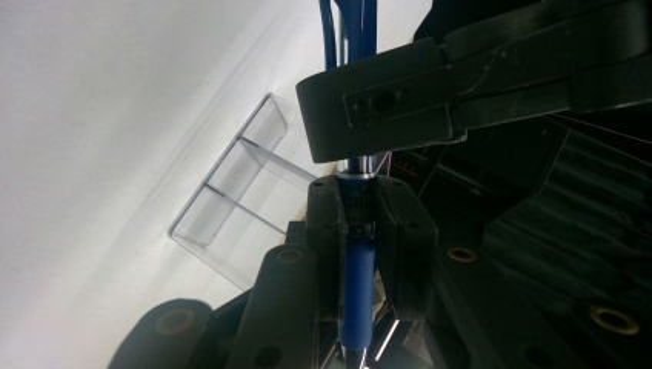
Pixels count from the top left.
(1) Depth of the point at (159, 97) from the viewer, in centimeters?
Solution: Maybe 16.6 cm.
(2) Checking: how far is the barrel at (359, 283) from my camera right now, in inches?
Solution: 3.6 in or so.
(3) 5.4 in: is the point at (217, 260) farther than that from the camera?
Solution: Yes.
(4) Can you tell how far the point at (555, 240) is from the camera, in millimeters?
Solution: 2396 mm.
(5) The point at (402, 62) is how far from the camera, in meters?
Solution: The camera is 0.082 m from the point at (402, 62).
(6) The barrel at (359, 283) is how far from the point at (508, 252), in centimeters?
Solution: Straight line: 272.7 cm.
